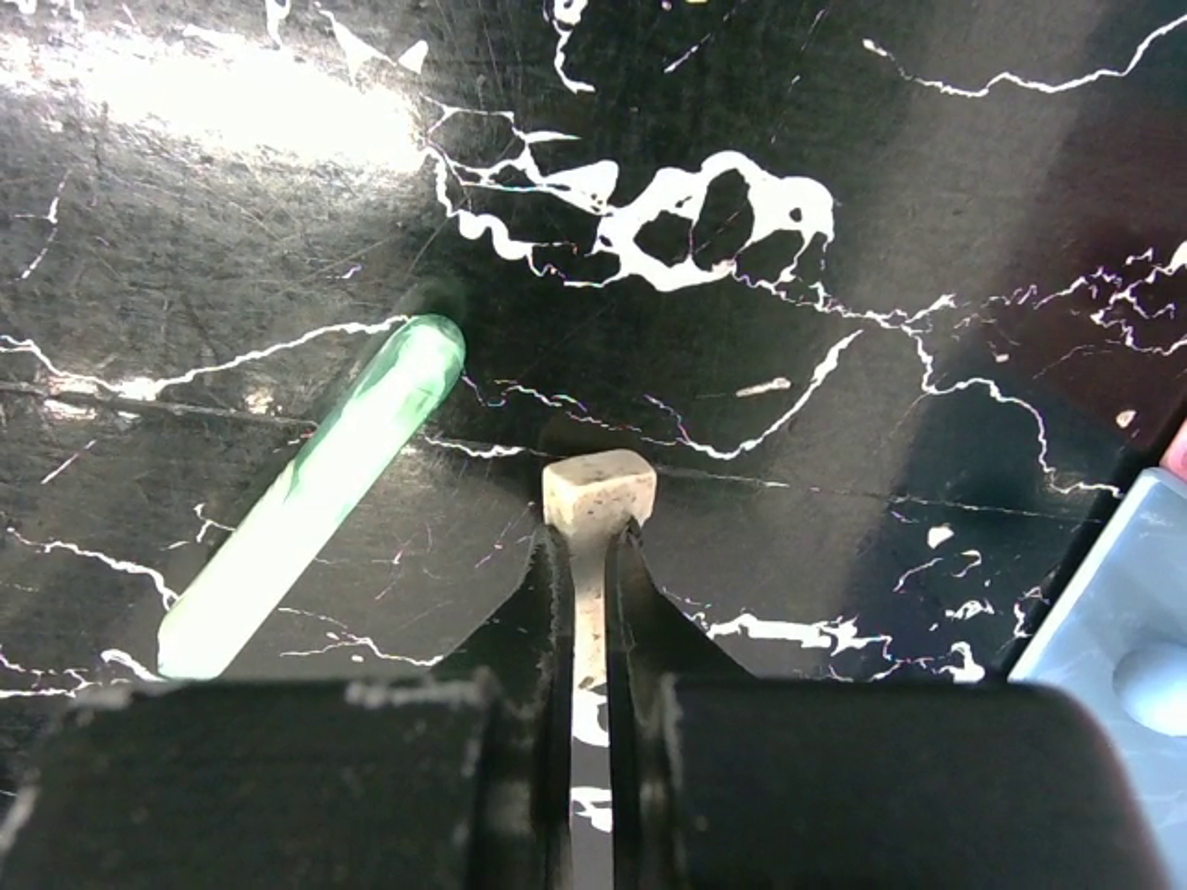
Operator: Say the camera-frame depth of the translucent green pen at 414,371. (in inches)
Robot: Approx. 4.7 inches
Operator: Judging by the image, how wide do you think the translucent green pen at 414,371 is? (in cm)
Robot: Approx. 1.3 centimeters
